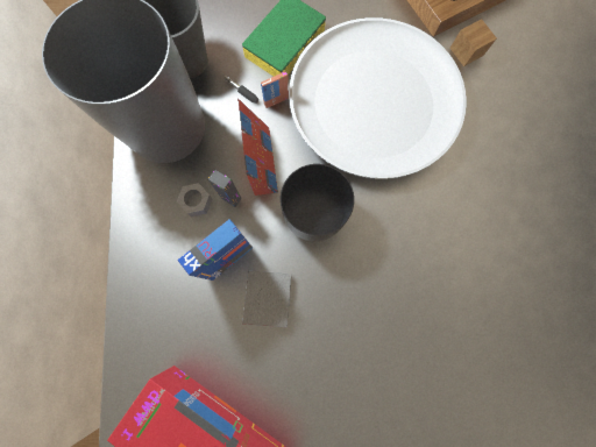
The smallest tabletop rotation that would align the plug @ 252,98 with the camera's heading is 53 deg.
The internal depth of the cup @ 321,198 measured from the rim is 63 mm.
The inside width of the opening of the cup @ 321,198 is 88 mm.
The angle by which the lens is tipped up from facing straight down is 12 deg.
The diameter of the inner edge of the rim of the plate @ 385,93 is 243 mm.
